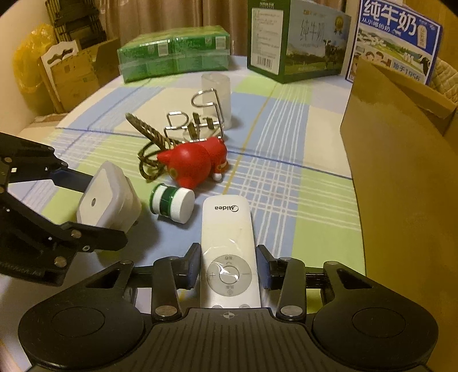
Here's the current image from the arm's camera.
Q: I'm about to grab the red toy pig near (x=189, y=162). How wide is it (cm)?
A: 4.3
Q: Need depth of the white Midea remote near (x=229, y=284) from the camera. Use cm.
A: 12.6
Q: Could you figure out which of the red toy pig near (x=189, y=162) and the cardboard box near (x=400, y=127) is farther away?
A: red toy pig
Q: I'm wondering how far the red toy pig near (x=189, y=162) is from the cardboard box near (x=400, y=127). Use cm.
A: 19.2
